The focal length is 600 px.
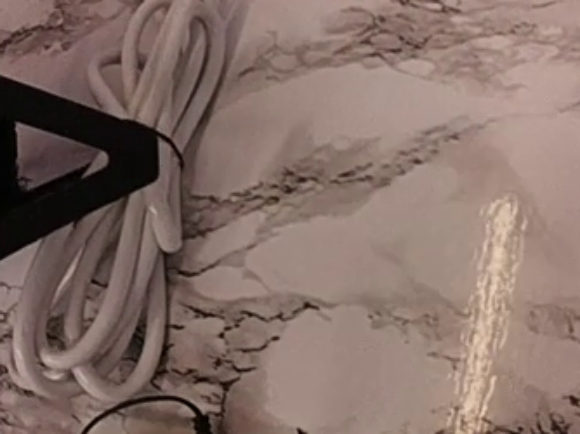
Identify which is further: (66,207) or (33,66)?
(33,66)

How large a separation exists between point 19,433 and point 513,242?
20.9cm

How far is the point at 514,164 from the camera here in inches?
7.46

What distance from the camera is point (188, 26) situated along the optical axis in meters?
0.231

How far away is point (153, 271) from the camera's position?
0.215 metres

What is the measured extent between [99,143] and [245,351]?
8.6cm

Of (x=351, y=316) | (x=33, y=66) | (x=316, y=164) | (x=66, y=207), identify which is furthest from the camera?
(x=33, y=66)

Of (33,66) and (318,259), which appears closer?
(318,259)

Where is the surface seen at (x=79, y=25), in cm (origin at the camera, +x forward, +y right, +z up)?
(29.3, -11.2, 10.0)

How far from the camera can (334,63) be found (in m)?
0.227

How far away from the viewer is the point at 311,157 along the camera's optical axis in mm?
217

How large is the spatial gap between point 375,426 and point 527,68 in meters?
0.134

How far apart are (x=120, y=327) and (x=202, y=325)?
0.096ft

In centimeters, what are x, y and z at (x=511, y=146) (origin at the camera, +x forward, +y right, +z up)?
(19.2, 7.4, 2.4)

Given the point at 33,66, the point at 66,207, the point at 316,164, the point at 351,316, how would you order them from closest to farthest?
1. the point at 66,207
2. the point at 351,316
3. the point at 316,164
4. the point at 33,66

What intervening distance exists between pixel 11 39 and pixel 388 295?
264 millimetres

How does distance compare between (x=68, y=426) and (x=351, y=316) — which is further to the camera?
(x=68, y=426)

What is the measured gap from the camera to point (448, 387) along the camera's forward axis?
17.5 cm

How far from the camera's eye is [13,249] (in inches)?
6.06

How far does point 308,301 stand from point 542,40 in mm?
126

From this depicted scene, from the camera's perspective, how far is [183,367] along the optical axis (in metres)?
0.209

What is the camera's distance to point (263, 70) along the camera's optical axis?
23.8 cm

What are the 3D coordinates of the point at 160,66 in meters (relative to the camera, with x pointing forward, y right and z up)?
(0.219, -0.049, 0.057)
